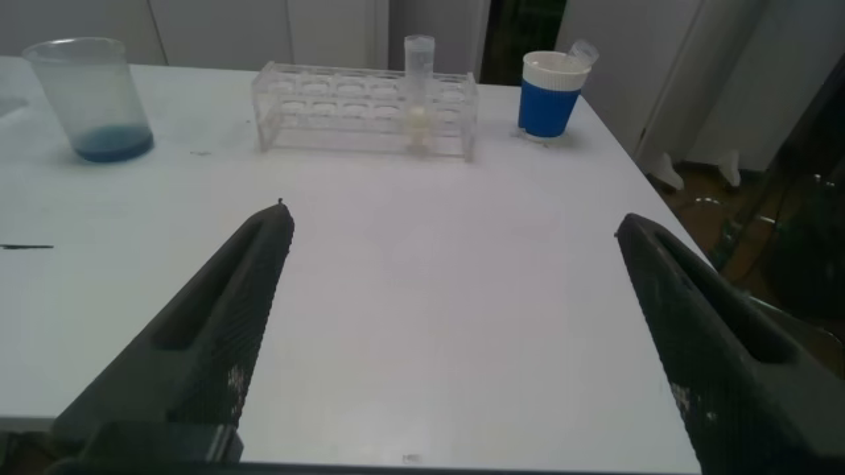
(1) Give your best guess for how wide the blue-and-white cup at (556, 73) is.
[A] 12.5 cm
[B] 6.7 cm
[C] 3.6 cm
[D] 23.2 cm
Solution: [B] 6.7 cm
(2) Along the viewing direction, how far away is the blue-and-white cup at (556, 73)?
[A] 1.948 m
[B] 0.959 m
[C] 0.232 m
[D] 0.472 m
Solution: [D] 0.472 m
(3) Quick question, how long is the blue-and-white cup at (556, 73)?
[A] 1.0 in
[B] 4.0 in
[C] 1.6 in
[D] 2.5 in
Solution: [B] 4.0 in
